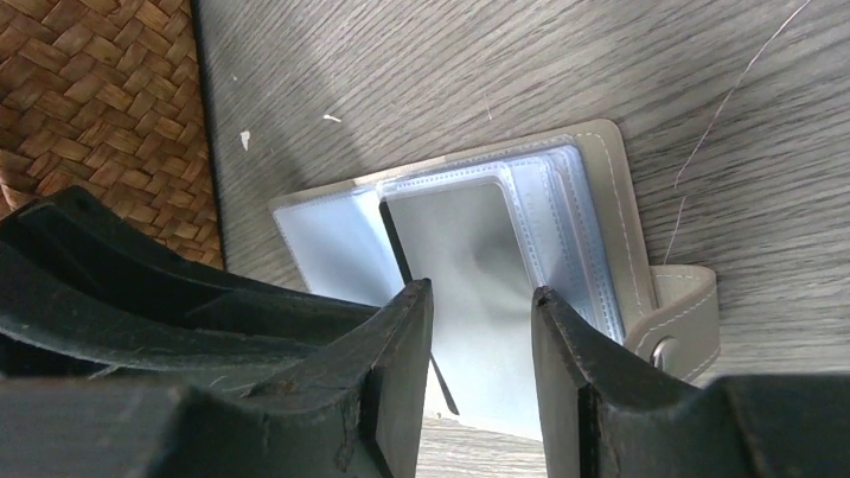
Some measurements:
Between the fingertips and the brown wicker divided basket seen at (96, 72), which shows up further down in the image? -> the fingertips
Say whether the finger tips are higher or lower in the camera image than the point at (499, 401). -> higher
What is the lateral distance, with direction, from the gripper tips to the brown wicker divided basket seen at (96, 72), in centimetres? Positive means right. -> -14.5
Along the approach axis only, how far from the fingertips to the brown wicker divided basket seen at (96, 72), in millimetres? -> 87
